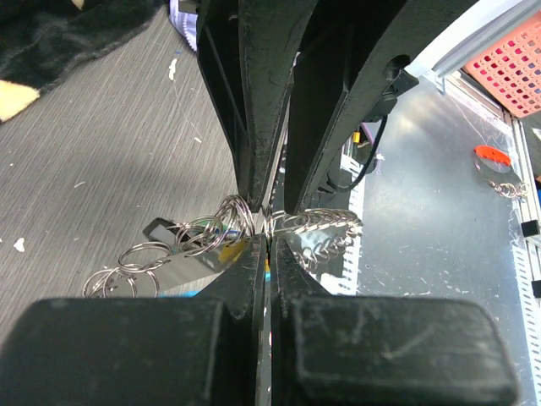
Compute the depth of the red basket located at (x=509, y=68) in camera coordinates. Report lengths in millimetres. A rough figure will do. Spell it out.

Six hundred eighty-seven millimetres

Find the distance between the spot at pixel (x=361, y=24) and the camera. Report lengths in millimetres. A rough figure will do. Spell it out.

One hundred six millimetres

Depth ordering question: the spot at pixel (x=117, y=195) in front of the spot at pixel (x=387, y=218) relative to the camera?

Yes

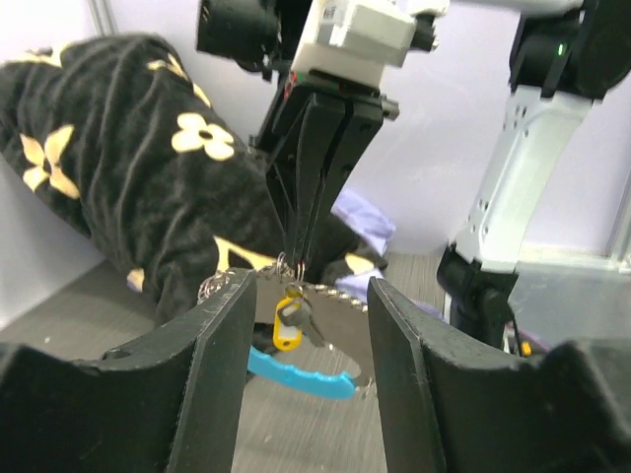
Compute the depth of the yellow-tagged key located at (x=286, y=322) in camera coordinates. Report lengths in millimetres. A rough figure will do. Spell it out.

Two hundred seventy-six millimetres

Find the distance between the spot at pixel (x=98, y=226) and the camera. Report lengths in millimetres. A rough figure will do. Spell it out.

Six hundred three millimetres

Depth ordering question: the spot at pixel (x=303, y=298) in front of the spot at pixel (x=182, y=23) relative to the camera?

Yes

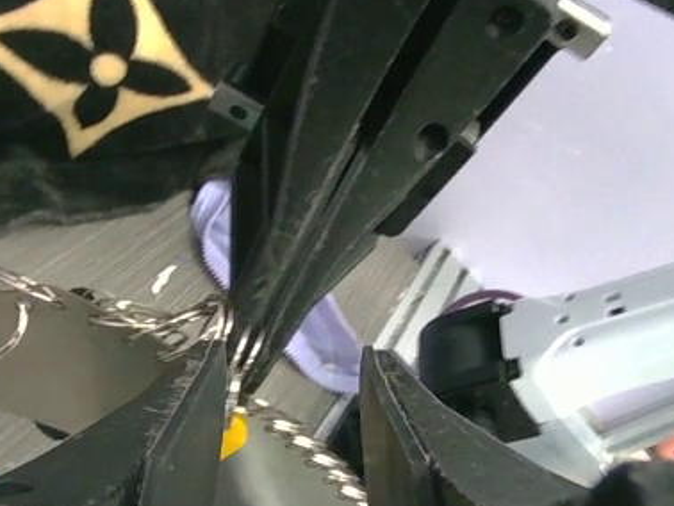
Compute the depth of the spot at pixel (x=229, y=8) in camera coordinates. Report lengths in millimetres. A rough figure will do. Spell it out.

Four hundred thirty-nine millimetres

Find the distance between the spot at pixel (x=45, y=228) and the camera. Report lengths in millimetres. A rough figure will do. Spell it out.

Four hundred thirty-two millimetres

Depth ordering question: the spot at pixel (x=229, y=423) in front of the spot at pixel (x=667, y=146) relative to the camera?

Yes

